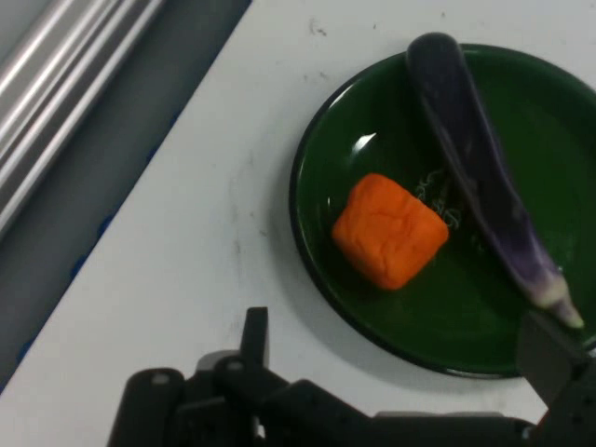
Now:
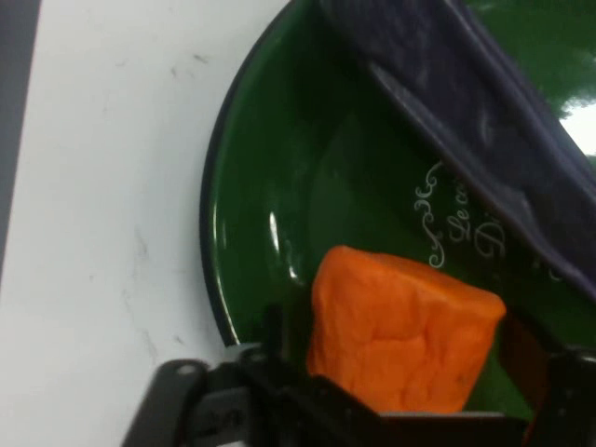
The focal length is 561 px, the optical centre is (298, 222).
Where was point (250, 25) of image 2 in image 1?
[358, 68]
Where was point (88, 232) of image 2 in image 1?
[224, 139]
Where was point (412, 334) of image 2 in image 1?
[398, 216]
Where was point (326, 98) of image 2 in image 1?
[388, 115]
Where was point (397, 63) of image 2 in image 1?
[435, 98]
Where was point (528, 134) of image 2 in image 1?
[488, 152]
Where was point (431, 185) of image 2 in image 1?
[429, 180]
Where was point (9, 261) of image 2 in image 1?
[170, 139]
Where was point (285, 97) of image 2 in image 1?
[367, 105]
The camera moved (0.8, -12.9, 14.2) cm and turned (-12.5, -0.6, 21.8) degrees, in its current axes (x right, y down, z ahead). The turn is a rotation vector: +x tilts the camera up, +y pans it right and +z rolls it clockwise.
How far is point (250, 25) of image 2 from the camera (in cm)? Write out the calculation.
In image 1: (358, 68)
Lens distortion: small
Corrected for the turn = (358, 68) rotated by (12.5, 0.6, -21.8) degrees = (278, -86)
Shift in y = -86 - 25 = -111 px
Pixels from centre = -86 - 222 = -308 px
Depth = (focal length * move down - pixels from centre * move ahead) / shift = (561 * (-12.9) - (-308) * 14.2) / (-111) = (-7236.9 - (-4373.6)) / (-111) = -2863.3 / (-111) = 25.8 cm
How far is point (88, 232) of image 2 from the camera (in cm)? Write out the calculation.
In image 1: (224, 139)
Lens distortion: small
Corrected for the turn = (224, 139) rotated by (12.5, 0.6, -21.8) degrees = (176, 46)
Shift in y = 46 - 232 = -186 px
Pixels from centre = 46 - 222 = -176 px
Depth = (focal length * move down - pixels from centre * move ahead) / shift = (561 * (-12.9) - (-176) * 14.2) / (-186) = (-7236.9 - (-2499.2)) / (-186) = -4737.7 / (-186) = 25.5 cm
